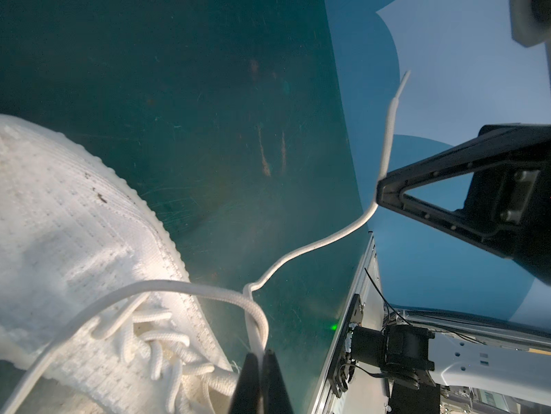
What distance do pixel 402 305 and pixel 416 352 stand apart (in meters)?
0.40

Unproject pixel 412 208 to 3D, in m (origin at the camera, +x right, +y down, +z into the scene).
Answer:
(0.090, 0.002, 0.160)

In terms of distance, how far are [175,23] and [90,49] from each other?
0.246ft

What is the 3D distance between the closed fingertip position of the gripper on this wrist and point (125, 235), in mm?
89

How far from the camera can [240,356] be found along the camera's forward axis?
0.737 ft

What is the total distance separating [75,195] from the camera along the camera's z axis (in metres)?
0.10

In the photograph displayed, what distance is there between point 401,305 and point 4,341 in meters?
0.87

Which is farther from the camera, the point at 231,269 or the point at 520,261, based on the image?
the point at 231,269

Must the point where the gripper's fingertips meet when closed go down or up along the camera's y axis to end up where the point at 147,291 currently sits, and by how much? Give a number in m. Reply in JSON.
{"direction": "up", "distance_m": 0.019}

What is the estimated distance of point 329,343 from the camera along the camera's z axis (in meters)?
0.41

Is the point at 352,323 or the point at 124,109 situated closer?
the point at 124,109

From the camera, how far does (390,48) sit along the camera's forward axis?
47.7cm

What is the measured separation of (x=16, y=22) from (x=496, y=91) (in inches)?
24.39

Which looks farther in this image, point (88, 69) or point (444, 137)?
point (444, 137)

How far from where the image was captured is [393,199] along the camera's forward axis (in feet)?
0.53

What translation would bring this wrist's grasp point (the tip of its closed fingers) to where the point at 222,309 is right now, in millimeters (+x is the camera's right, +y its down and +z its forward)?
(-42, 32, 120)

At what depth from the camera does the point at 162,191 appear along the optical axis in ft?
0.55

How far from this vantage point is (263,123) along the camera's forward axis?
10.88 inches

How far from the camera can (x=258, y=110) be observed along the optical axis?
0.27 m

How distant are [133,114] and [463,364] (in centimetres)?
51.1

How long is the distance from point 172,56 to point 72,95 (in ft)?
0.27

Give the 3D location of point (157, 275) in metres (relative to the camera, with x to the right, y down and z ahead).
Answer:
(-0.070, 0.038, 0.129)

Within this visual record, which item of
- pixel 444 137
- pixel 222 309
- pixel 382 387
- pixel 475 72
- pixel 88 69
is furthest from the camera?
pixel 382 387

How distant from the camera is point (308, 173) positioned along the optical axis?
36.7 cm

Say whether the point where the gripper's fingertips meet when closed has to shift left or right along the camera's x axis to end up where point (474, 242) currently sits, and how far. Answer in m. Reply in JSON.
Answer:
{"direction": "right", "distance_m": 0.128}

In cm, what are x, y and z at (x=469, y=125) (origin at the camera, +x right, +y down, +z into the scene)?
(36.6, -14.2, 48.4)

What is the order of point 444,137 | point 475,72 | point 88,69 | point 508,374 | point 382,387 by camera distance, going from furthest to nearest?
1. point 382,387
2. point 444,137
3. point 475,72
4. point 508,374
5. point 88,69
